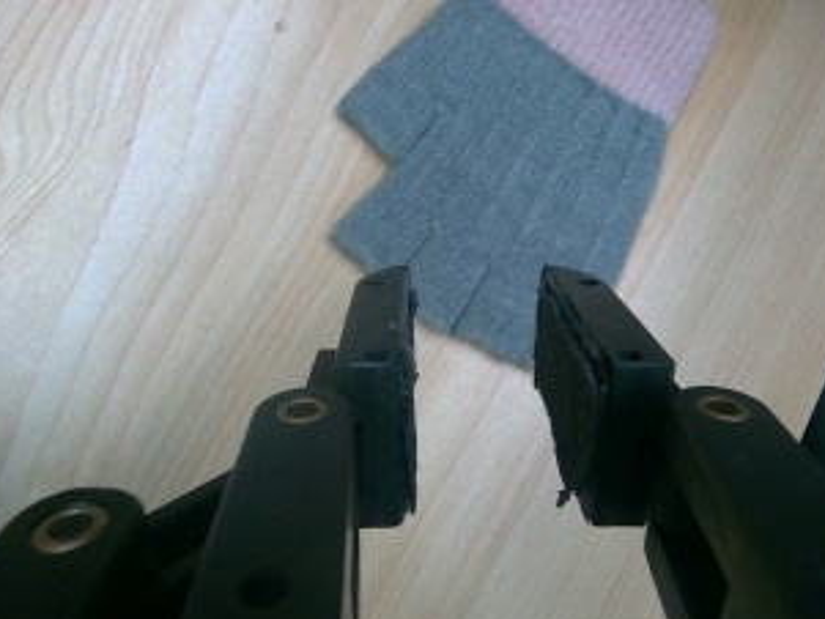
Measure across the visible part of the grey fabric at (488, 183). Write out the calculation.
Physical size: about 10.9 cm
Edge pixels: (354, 91), (618, 272)
Size in the image = sqrt((618 - 354)^2 + (272 - 91)^2) = 320 px
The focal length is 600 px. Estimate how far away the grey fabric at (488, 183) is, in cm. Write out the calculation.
Distance from the camera = focal length * physical size / size in the image = 600 * 10.9 / 320 = 20.4 cm
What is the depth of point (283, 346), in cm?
18.6
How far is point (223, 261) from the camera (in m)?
0.19
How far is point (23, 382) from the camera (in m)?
0.17
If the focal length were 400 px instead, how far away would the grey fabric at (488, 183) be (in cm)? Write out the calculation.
Distance from the camera = focal length * physical size / size in the image = 400 * 10.9 / 320 = 13.6 cm
